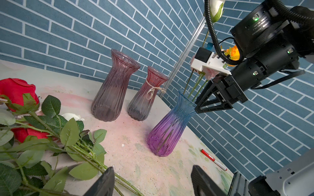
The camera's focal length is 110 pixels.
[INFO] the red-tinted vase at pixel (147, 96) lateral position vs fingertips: left by 1.7 cm
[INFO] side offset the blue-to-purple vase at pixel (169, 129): right by 6.1 cm
